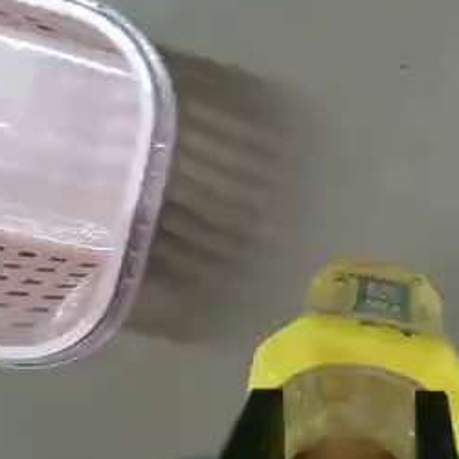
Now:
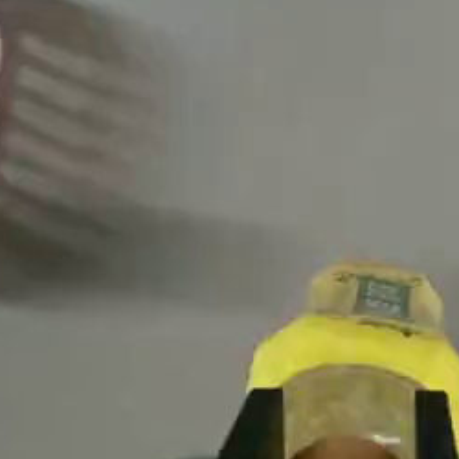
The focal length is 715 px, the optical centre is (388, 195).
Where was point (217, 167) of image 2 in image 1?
[353, 217]
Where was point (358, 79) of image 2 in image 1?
out of view
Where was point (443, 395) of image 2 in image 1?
on the gripper
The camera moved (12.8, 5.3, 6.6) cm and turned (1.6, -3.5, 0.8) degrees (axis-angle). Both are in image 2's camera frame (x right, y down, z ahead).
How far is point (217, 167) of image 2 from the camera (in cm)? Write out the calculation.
In image 1: (353, 217)
Lens distortion: small
With the camera's turn undone = (353, 217) rotated by (-1.6, 3.5, -0.8) degrees = (397, 237)
Disparity in x = 397 - 217 = 180 px
Pixels from centre = 397 - 388 = 9 px
Depth = (focal length * move right - pixels from centre * move ahead) / disparity = (715 * 12.8 - 9 * 6.6) / 180 = (9152 - 59.4) / 180 = 9092.6 / 180 = 50.5 cm
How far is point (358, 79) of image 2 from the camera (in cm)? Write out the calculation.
In image 1: out of view, so can't triangulate
Depth by eye ~ 50.4 cm
